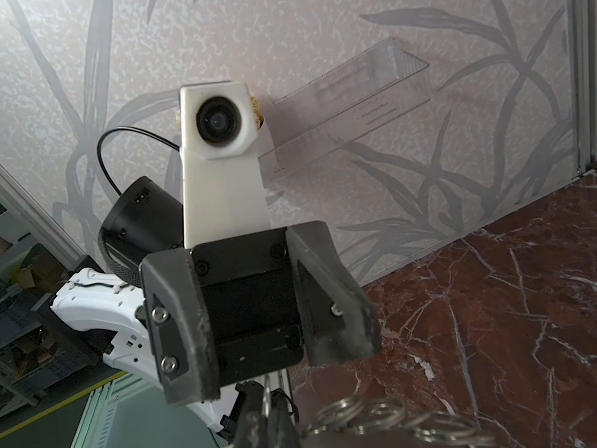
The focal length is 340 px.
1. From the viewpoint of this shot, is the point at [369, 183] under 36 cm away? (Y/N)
N
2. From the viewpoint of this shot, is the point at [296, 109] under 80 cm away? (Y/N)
Y
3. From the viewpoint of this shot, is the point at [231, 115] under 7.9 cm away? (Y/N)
N
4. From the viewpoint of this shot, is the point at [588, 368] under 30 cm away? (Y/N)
N
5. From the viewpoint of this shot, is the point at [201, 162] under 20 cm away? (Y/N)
Y
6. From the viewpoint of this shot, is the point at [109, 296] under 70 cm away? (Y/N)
Y
